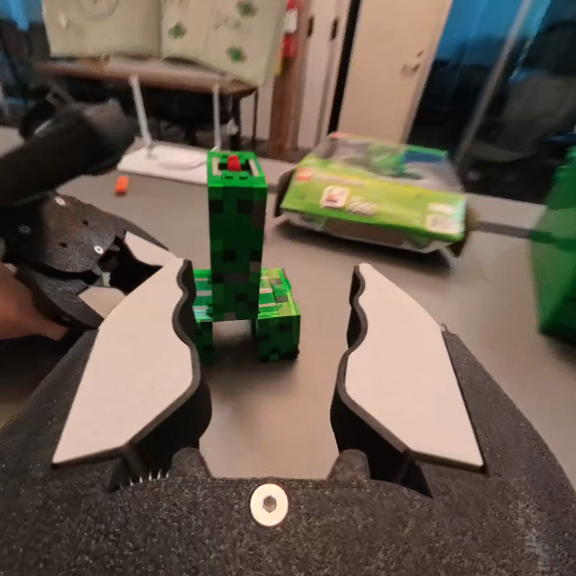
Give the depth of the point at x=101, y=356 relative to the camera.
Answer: ~7.8 cm.
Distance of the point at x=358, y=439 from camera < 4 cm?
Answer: Nope.
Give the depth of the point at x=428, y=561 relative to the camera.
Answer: ~4.5 cm.
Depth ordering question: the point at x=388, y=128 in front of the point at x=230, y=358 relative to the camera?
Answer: Nope.
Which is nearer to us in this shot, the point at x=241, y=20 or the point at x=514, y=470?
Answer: The point at x=514, y=470.
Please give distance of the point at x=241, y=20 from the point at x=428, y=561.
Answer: ~63.6 cm.
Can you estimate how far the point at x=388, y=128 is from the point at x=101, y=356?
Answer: ~411.5 cm.
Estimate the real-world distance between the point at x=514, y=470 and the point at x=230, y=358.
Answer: ~21.8 cm.
